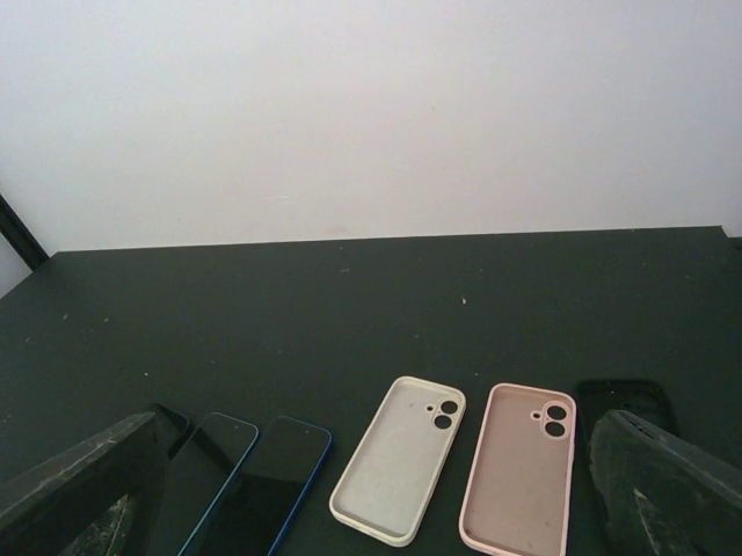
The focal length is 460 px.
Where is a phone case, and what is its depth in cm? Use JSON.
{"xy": [383, 492], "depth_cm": 37.9}
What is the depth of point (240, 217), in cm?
71.7
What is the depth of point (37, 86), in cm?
64.3
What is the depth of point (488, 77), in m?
0.505
